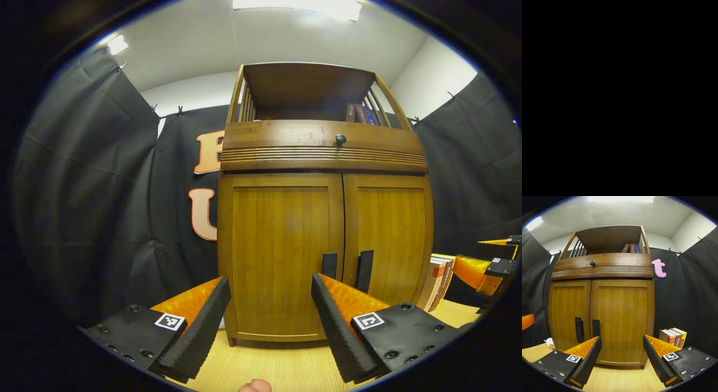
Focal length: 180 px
Point column 341, row 309 or point column 179, row 112, which one's closer?
Answer:
Point column 341, row 309
Range to point column 168, row 219 (centimetres)?
Answer:
100.2 centimetres
How far from point column 142, row 236 is point column 179, row 112 (centimetres)?
Answer:
118.1 centimetres
What is the distance between the camera and point column 142, row 236 (centimetres)?
Answer:
88.5 centimetres
From where the camera sits, does point column 204, row 287 lie nearer than point column 134, row 129? Reply YES or NO.
Answer:
YES
Checking: how far is point column 184, row 213 from my camera right now (centimetres)?
Answer:
100.8 centimetres
How far do you reckon point column 204, row 287 is from point column 184, row 213 (centimetres)?
Answer:
100.0 centimetres
dist point column 168, row 219 to point column 341, row 309 (centimetres)?
Answer:
113.5 centimetres
